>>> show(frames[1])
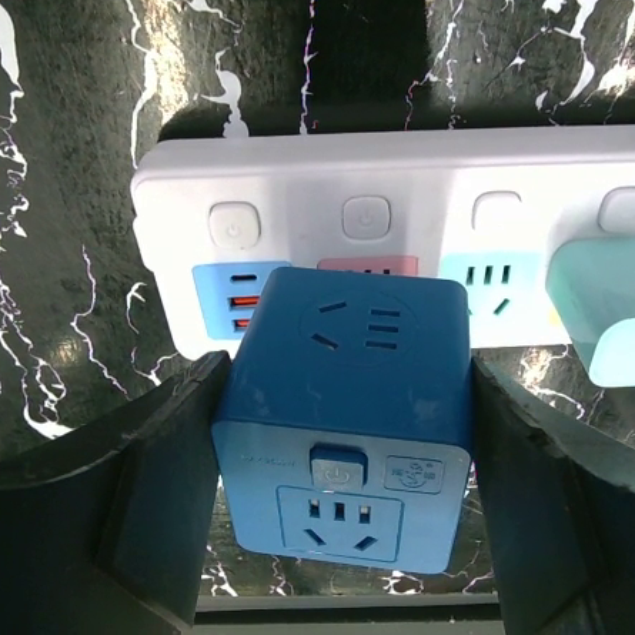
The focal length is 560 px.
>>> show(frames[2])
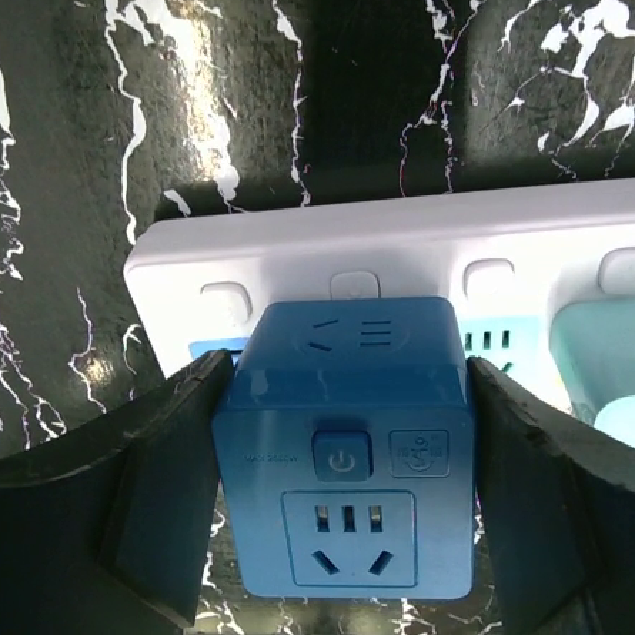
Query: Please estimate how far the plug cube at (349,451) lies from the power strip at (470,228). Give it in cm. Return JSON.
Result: {"answer_cm": 7.7}
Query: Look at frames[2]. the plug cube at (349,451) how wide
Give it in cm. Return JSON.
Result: {"answer_cm": 5.7}
